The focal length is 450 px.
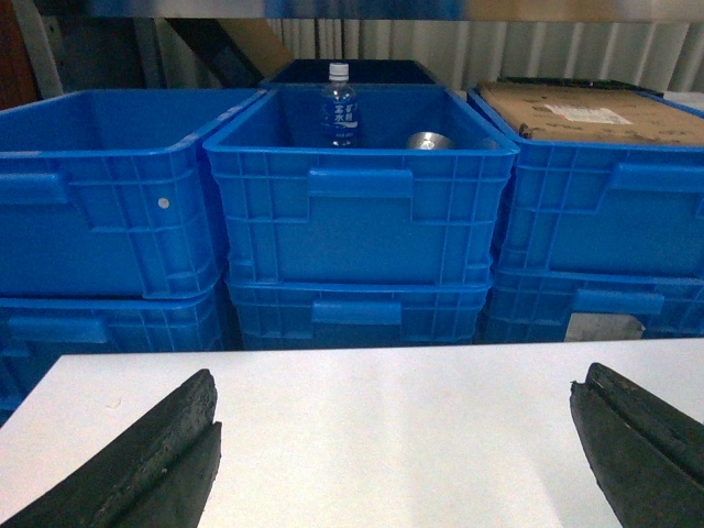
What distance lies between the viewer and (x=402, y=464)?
0.37 metres

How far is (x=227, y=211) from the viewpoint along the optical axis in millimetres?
470

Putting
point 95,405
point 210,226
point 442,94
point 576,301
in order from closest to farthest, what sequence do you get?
point 95,405, point 210,226, point 576,301, point 442,94

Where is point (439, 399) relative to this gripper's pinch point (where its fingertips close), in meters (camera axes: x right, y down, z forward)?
(0.066, 0.096, 0.336)

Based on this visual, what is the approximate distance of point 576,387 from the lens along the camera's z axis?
109 mm

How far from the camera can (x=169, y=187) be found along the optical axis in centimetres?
41.6

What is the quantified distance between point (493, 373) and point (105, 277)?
42.0 centimetres

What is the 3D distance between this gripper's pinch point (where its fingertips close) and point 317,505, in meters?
0.29

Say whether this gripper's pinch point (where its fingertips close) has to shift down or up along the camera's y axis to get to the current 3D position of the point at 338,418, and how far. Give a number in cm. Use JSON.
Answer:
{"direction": "down", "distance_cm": 10.7}

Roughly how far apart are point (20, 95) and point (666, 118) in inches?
40.44

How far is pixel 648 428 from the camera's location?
0.266 ft

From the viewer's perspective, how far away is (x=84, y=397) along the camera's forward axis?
435 mm

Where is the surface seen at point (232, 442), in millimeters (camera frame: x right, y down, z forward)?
(-114, 144, 391)

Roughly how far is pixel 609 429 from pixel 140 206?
43.6cm

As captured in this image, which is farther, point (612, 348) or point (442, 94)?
point (442, 94)

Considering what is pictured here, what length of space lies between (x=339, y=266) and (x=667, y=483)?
436 millimetres

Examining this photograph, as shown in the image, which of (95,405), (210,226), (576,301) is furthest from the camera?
(576,301)

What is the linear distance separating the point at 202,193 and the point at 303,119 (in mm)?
391

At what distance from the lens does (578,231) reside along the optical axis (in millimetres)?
518

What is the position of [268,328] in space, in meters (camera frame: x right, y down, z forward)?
(-0.115, 0.061, 0.550)

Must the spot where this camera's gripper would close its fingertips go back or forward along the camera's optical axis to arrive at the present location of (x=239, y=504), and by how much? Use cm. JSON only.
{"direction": "forward", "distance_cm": 24.1}

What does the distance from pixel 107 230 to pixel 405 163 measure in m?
0.30

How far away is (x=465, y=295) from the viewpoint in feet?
1.70

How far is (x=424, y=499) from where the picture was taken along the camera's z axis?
0.35 metres

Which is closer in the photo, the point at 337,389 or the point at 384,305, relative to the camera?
the point at 337,389

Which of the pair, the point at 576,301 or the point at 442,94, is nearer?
the point at 576,301

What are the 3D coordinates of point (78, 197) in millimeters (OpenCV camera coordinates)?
(-268, -77, 419)
